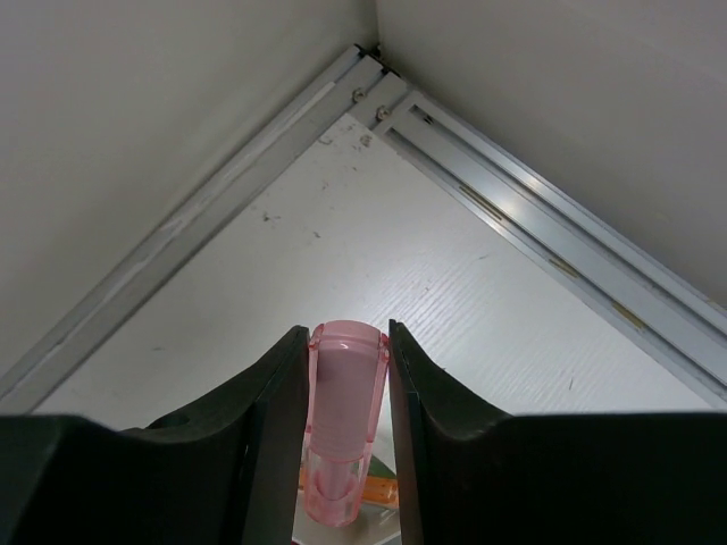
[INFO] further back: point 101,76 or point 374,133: point 374,133
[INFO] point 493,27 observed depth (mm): 282
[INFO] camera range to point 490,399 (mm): 302
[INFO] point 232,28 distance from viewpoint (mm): 298
